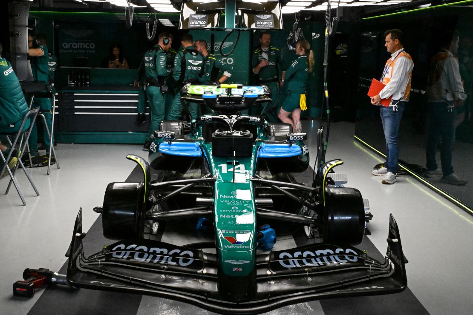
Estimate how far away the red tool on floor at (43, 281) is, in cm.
295.3
